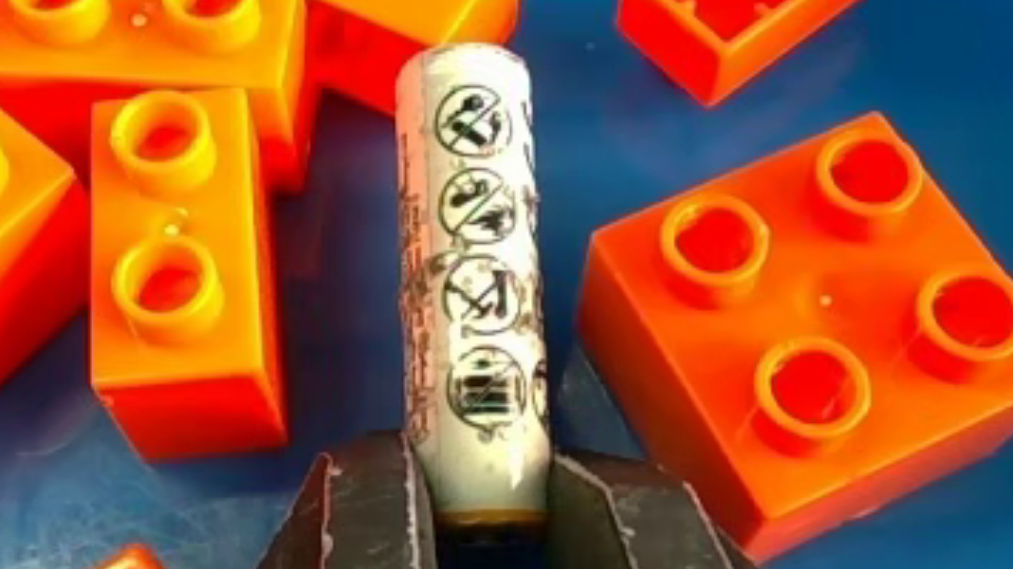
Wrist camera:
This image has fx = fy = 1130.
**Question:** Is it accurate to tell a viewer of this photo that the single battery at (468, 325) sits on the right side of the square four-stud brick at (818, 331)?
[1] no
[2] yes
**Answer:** 1

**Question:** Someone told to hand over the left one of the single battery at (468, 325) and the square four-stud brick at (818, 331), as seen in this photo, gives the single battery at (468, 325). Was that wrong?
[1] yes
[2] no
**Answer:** 2

